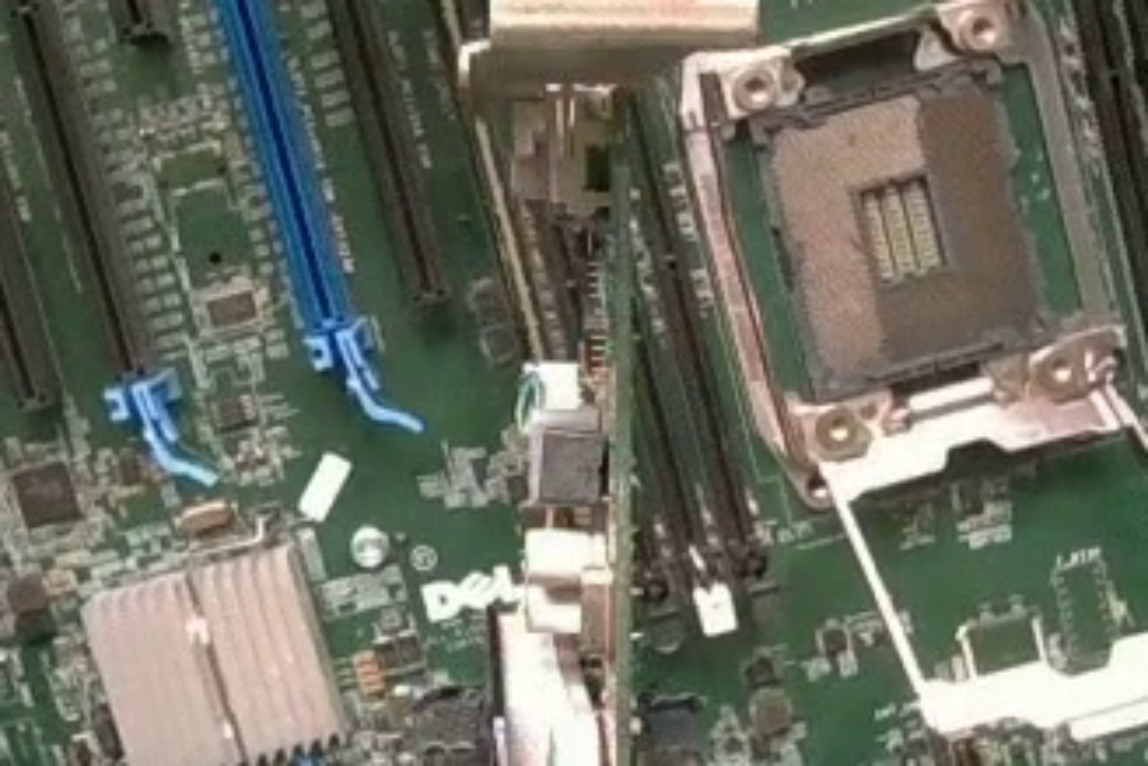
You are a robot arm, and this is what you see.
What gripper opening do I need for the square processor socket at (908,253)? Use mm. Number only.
49
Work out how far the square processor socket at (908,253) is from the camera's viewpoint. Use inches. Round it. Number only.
11
